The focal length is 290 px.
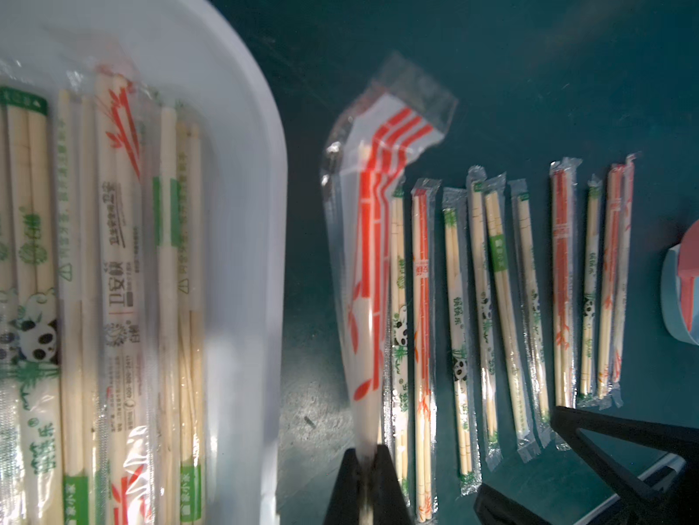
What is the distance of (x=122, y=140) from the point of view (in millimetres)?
135

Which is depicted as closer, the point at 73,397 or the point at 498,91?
the point at 73,397

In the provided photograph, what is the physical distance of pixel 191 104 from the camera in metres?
0.144

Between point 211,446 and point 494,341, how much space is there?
0.211 m

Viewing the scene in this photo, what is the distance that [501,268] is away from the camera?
0.226 meters

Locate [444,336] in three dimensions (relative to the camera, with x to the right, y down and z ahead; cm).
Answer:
(7.1, 5.2, 21.3)

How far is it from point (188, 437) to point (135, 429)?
0.076 ft

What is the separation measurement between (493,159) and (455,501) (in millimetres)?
255

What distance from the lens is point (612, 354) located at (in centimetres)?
30.0

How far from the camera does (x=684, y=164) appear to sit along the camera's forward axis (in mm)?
340

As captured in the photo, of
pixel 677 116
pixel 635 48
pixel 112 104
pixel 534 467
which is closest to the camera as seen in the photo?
pixel 112 104

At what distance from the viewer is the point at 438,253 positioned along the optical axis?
0.207 m

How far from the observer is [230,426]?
0.518 feet

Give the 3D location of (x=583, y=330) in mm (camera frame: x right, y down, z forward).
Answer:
(239, 65, 283)

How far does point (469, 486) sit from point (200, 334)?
238 millimetres

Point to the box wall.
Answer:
[245, 227]

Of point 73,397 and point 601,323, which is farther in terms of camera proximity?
point 601,323

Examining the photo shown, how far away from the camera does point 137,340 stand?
0.464ft
